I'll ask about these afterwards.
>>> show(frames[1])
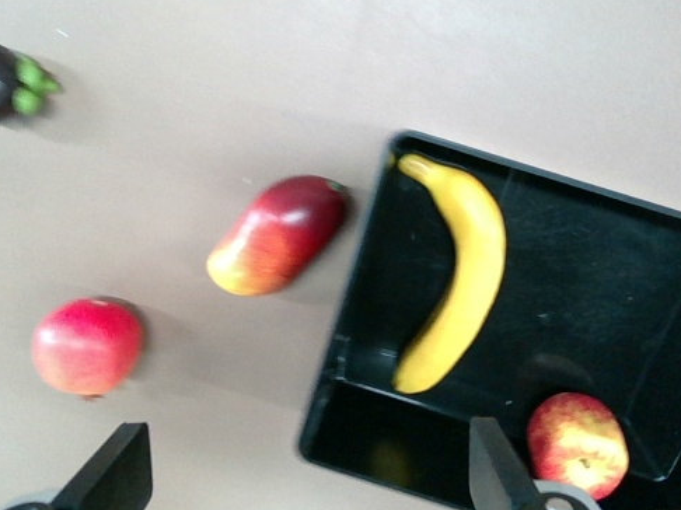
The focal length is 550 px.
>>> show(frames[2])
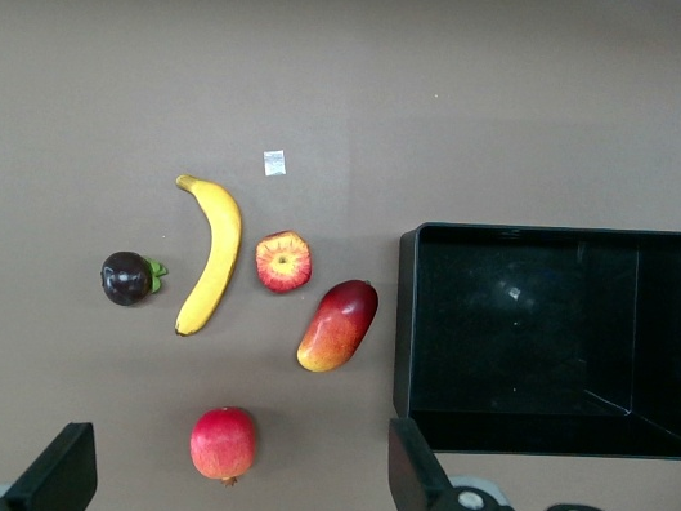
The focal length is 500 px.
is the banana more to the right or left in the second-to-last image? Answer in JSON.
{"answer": "right"}

